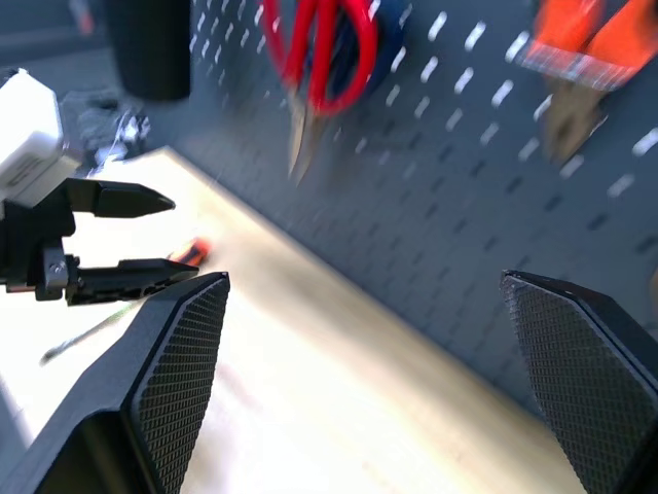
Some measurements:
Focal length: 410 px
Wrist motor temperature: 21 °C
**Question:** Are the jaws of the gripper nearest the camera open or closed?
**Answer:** The gripper is open.

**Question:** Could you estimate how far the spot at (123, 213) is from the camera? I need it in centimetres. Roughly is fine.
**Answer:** 29 cm

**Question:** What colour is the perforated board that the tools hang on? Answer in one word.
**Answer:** Grey

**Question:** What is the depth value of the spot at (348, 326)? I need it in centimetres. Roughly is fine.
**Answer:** 38 cm

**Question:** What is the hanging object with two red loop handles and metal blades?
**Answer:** A pair of scissors

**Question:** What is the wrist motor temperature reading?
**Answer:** The wrist motor temperature is 21 °C.

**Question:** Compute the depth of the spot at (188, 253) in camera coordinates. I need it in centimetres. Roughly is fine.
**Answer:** 44 cm

